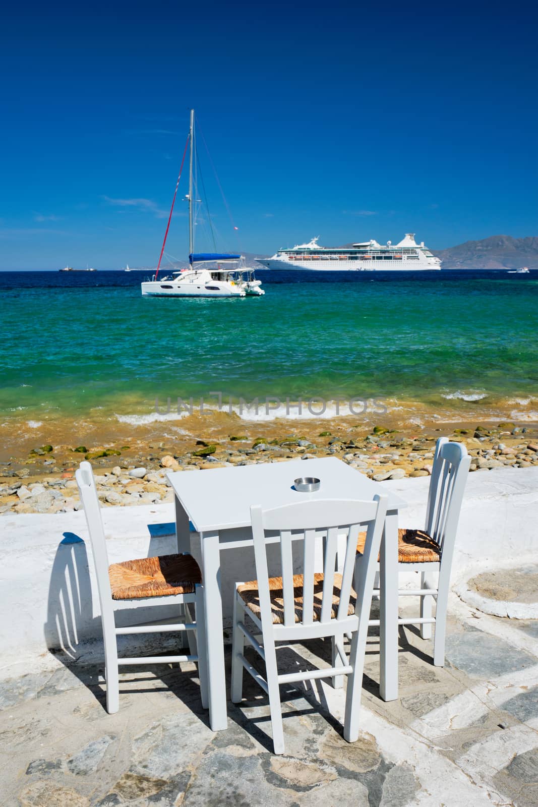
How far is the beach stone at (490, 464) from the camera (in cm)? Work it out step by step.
Opposite edges: (476, 463), (504, 464)
Real size ≈ 27.6 cm
Size in the image = sqrt((504 - 476)^2 + (464 - 463)^2) = 28 px
Focal length ≈ 620 px
Distance from the camera = focal length * real size / size in the image = 620 * 27.6 / 28 = 611.1 cm
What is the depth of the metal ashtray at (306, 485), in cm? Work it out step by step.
Opposite edges: (293, 485), (320, 484)
Real size ≈ 10.8 cm
Size in the image = sqrt((320 - 293)^2 + (485 - 484)^2) = 27 px
Distance from the camera = focal length * real size / size in the image = 620 * 10.8 / 27 = 248.0 cm
